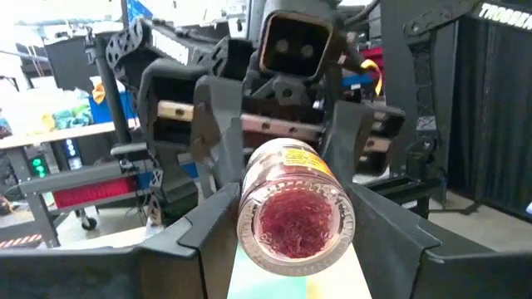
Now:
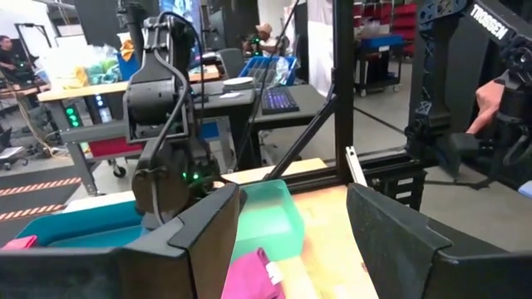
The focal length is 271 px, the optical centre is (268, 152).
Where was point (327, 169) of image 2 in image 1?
hidden
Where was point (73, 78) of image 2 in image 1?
[38, 123]
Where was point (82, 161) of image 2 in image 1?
[44, 214]
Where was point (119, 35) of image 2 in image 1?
[91, 79]
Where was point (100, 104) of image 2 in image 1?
[72, 153]
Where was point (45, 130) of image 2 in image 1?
[6, 184]
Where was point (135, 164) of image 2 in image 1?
[108, 211]
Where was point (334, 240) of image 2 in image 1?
[345, 280]
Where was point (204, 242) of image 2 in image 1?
on the gripper
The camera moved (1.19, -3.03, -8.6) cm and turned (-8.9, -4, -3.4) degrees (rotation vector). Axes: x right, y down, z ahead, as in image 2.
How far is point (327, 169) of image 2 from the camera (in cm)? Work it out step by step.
Match in image 1: hidden, so can't triangulate
Depth by eye ≈ 74.7 cm
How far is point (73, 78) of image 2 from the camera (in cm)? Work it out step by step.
Match in image 1: (38, 123)
Lens distortion: small
Corrected for the turn = (38, 123) rotated by (8.9, 4, 3.4) degrees = (65, 69)
Parallax in y = 69 − 78 = -9 px, too small to triangulate
Depth by eye ≈ 192.2 cm
